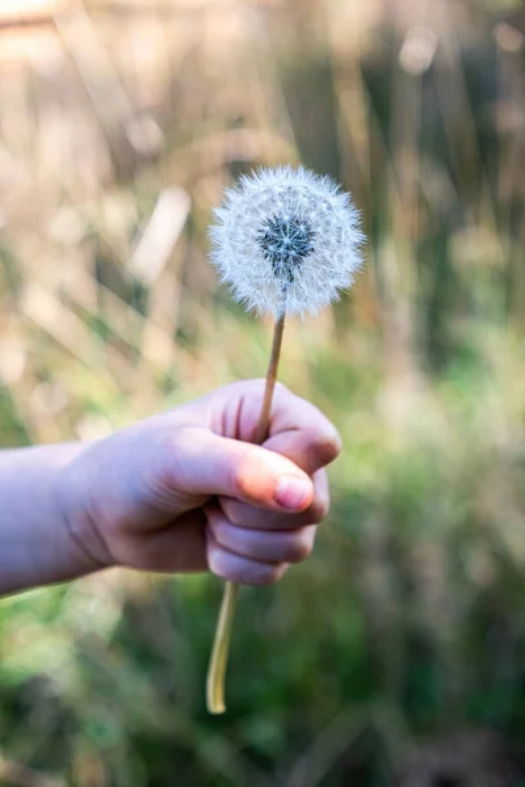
The span of the white dandelion puff at (286, 240) from edge to edge is 1.8 inches.
The actual distance between the dandelion stem at (234, 588) and the white dandelion puff at (286, 240) is close to 4.6 inches.
Taking its longest dimension, the dandelion stem at (234, 588) measures about 5.2 inches.
